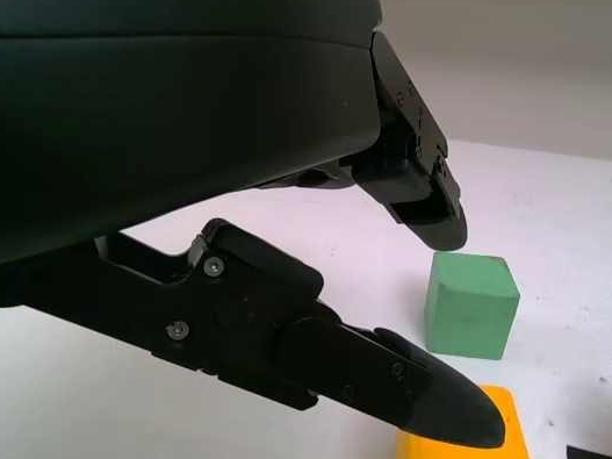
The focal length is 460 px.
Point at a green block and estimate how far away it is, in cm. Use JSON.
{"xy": [473, 299], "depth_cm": 25.4}
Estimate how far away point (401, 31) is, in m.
0.589
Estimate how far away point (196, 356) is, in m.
0.083
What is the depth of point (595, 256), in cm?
39.0
